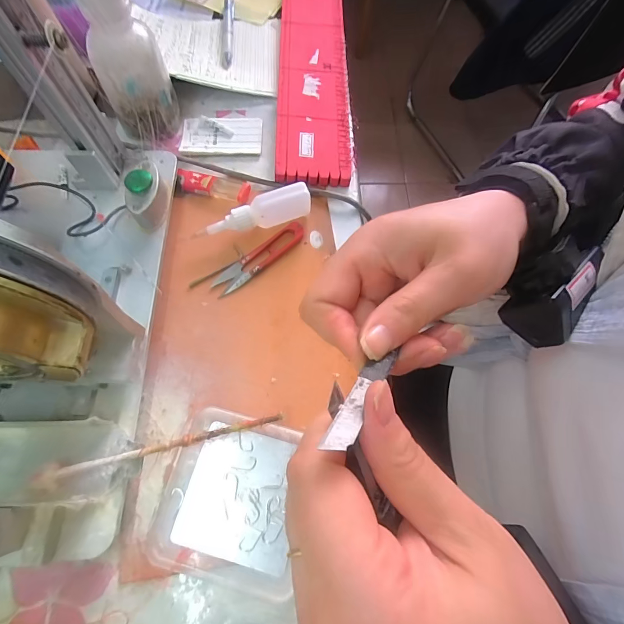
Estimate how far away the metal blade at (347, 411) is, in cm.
11.8
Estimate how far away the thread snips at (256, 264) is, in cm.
32.2
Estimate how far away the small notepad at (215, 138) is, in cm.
38.0
